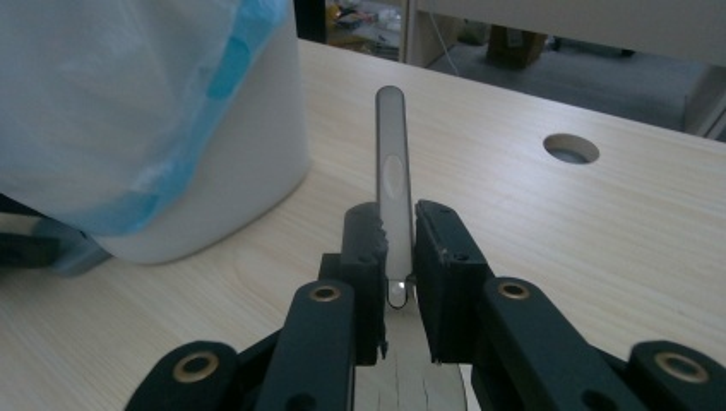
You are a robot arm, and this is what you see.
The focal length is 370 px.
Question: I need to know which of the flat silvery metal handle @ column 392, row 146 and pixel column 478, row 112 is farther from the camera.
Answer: Pixel column 478, row 112

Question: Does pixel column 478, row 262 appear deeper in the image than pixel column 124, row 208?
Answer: No

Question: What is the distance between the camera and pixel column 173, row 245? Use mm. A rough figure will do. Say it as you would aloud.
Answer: Two hundred forty-nine millimetres

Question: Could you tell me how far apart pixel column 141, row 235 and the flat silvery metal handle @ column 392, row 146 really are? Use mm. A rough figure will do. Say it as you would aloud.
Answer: One hundred eighty-nine millimetres

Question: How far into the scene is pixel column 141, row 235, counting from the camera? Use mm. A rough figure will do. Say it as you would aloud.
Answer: Two hundred thirty-three millimetres

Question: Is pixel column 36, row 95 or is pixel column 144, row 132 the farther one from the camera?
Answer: Pixel column 144, row 132

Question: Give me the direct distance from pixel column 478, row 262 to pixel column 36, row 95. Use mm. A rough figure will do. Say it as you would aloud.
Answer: One hundred eighty-eight millimetres

